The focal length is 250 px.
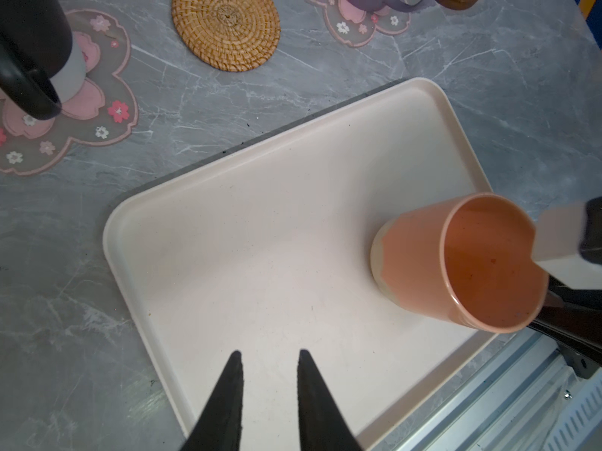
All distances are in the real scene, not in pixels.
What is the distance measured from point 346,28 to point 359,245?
0.759ft

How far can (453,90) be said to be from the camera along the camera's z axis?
33.9cm

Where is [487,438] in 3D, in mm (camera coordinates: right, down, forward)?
(189, 205, 292)

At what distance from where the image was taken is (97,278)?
184mm

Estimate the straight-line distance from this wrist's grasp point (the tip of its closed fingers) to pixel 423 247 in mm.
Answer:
146

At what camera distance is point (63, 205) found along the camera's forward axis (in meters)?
0.181

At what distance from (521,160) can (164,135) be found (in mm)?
430

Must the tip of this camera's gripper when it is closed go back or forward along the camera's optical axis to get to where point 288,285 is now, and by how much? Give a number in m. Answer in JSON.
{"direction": "forward", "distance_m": 0.140}

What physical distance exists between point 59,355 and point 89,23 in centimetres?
26.4

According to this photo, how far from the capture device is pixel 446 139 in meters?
0.321

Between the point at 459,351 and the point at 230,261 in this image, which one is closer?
the point at 230,261

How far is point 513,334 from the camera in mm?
321

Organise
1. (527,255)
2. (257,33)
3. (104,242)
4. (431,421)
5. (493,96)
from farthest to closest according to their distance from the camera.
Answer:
(493,96), (431,421), (257,33), (527,255), (104,242)

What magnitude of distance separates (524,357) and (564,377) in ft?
0.187

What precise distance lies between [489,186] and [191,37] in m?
0.353

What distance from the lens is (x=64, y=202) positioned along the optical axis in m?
0.182

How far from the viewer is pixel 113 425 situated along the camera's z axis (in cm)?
17.8

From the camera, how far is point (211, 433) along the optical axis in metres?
0.059

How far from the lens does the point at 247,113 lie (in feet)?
0.799

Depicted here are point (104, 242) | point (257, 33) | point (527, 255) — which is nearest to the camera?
point (104, 242)

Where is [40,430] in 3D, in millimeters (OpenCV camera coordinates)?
(-187, 139, 162)

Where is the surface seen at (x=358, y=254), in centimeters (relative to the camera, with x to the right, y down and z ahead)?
(5.5, 2.7, 26.3)

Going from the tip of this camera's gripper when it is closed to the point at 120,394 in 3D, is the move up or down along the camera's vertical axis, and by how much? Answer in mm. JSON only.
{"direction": "down", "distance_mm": 73}

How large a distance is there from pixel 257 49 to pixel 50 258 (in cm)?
25.4

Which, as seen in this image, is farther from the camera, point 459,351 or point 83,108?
point 459,351

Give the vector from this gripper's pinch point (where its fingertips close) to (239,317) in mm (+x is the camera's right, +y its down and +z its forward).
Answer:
(-42, 25, 122)

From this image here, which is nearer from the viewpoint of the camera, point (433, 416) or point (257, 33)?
point (257, 33)
